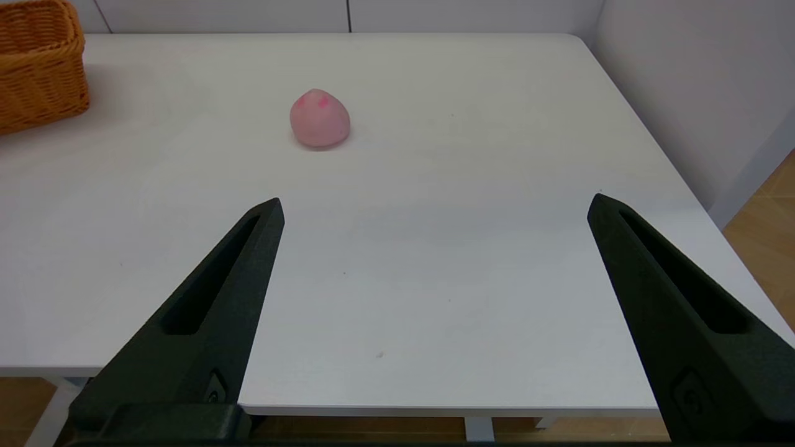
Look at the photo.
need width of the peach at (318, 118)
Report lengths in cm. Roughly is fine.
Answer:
around 6 cm
